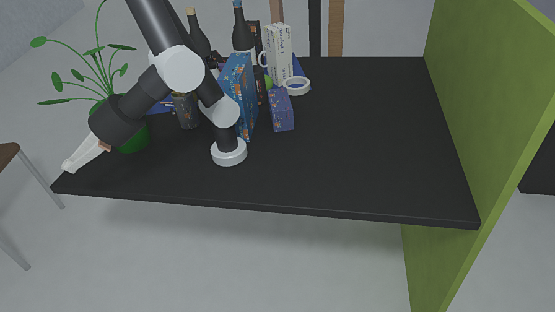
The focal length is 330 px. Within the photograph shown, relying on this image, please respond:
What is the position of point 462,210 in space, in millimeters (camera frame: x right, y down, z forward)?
(413, 121, 733)

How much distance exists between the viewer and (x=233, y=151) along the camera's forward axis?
0.899 metres

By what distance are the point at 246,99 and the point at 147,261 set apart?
1.051m

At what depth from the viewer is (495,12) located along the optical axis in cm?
69.5

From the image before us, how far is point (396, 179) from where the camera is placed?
2.690ft

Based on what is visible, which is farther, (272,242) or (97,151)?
(272,242)

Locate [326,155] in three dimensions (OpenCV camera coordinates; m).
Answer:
(0.135, -0.001, 0.908)

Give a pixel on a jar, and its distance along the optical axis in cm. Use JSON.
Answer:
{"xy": [186, 109], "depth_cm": 100.2}

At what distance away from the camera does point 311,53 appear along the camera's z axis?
2.489 meters

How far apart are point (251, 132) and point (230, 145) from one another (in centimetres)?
13.9

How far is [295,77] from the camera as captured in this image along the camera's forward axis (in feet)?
3.980

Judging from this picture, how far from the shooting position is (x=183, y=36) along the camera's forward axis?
669 millimetres

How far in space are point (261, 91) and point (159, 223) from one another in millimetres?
1018

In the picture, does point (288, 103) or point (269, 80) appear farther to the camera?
point (269, 80)

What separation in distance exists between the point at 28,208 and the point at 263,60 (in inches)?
64.27

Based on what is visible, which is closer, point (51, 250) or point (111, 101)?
point (111, 101)

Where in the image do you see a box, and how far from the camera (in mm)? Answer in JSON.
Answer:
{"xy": [241, 91], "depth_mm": 876}

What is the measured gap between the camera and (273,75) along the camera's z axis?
121.5 centimetres

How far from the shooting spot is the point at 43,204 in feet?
6.243
